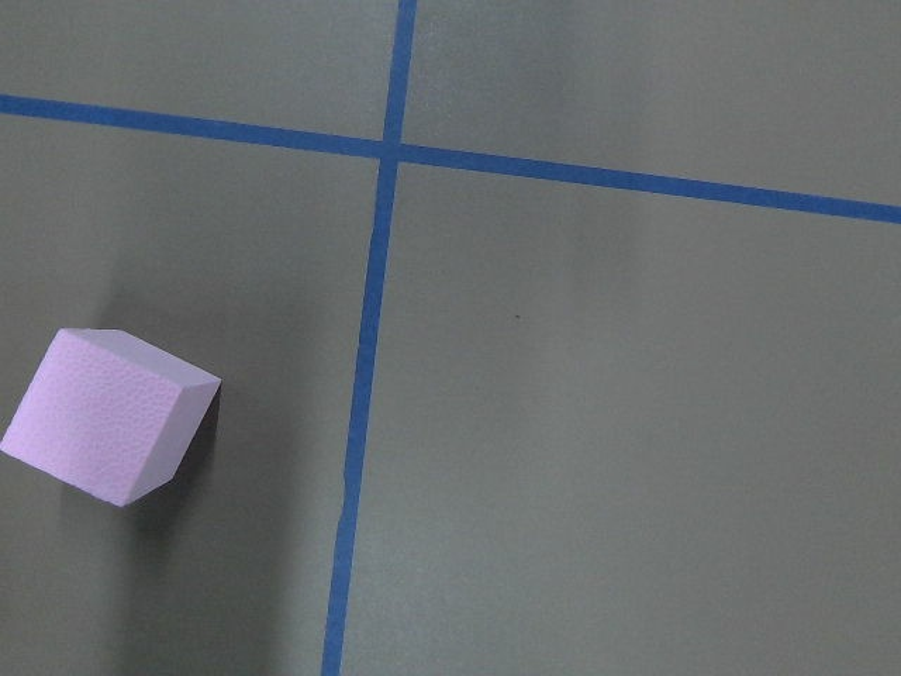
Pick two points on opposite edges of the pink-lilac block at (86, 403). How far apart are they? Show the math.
True size ≈ 8.1 cm
Endpoints: (34, 377), (185, 452)
Apparent size = √((185 - 34)² + (452 - 377)²) = 169 px
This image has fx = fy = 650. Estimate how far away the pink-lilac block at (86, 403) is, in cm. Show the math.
Distance from the camera = focal length × true size / apparent size = 650 × 8.1 / 169 = 31.2 cm
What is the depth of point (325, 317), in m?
0.359
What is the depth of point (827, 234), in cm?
37.7
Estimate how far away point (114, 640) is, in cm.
34.9
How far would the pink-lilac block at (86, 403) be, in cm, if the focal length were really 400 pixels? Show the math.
Distance from the camera = focal length × true size / apparent size = 400 × 8.1 / 169 = 19.2 cm
